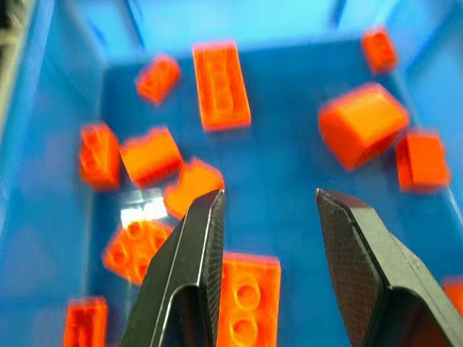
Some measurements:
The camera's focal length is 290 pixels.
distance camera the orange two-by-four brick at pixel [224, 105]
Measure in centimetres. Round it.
About 20 cm.
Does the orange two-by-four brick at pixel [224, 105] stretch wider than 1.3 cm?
Yes
